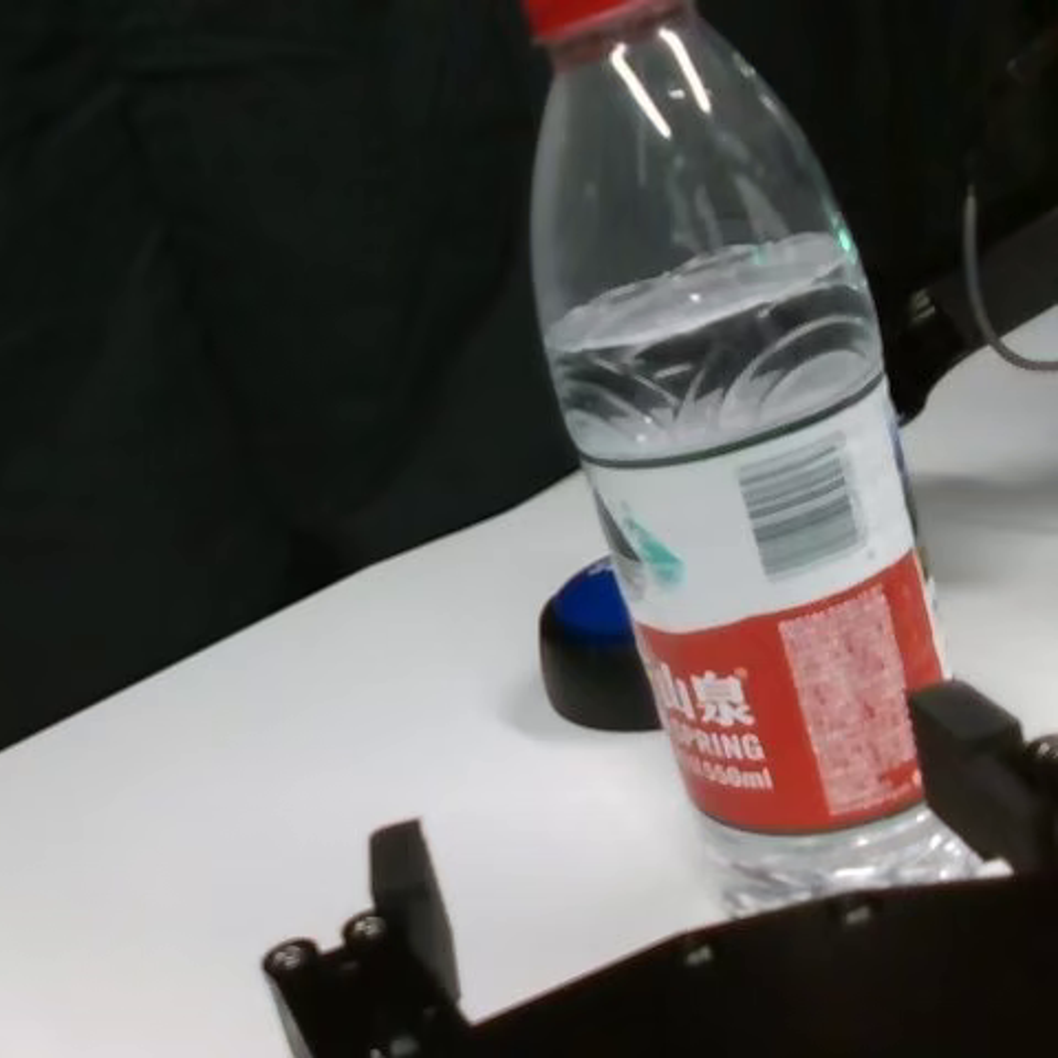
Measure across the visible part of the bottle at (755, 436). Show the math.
True span ≈ 6.0 cm
Edge pixels: (588, 470), (890, 409)
Span in pixels = sqrt((890 - 588)^2 + (470 - 409)^2) = 308 px
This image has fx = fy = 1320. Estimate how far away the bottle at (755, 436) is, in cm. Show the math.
Distance = focal length * true span / span in pixels = 1320 * 6.0 / 308 = 25.7 cm
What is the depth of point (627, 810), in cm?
38.5
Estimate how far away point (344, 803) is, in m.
0.448
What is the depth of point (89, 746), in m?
0.575
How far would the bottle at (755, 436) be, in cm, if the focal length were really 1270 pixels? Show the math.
Distance = focal length * true span / span in pixels = 1270 * 6.0 / 308 = 24.7 cm
